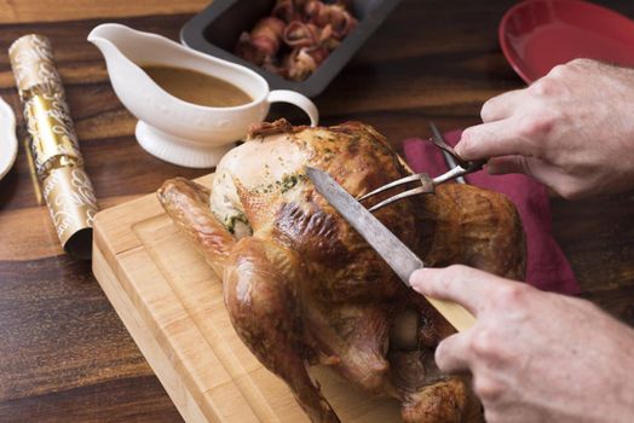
<question>How much farther off is the white gravy boat at <178, 115> than the carving knife at <385, 243>? Roughly is fine.</question>
<answer>My estimate is 229 mm.</answer>
<question>Please verify whether the lens is less than 2000 mm from pixel <318, 184>.</question>
<answer>Yep</answer>
<question>Identify whichever of pixel <415, 62> and pixel <199, 293> lies farther from the camera.</question>
<answer>That would be pixel <415, 62>.</answer>
<question>What's the distance to the gold foil wrapping from the camera position? Roughly is fine.</question>
<answer>About 1174 mm from the camera.</answer>
<question>How far from the camera would you say the red cloth napkin is? Roughly is fine.</question>
<answer>I'd say 1215 mm.</answer>
<question>Pixel <194, 79> is how far from the camera? Roughly is fine.</question>
<answer>Close to 1232 mm.</answer>
